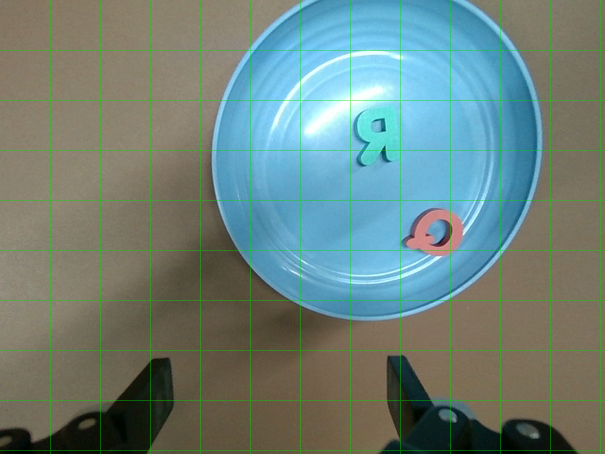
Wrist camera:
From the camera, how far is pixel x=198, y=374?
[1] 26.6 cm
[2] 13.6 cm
1
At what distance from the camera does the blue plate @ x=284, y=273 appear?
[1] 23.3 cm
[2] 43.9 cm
1
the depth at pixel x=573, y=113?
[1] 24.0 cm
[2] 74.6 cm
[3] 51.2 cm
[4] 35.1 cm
1
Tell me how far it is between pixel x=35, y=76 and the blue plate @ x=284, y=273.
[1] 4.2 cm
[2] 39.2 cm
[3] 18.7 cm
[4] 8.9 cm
3
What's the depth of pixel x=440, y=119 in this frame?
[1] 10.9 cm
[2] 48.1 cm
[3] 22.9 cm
3
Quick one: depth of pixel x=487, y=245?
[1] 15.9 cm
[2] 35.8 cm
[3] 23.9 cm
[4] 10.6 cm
3
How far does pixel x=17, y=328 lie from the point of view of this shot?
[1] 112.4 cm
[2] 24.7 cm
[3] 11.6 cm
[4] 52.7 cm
2
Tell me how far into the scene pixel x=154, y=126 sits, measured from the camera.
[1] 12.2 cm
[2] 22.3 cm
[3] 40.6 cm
2
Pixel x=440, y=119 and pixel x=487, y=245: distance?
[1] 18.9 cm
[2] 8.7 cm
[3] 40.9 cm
2
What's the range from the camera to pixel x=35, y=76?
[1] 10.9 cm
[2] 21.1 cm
2
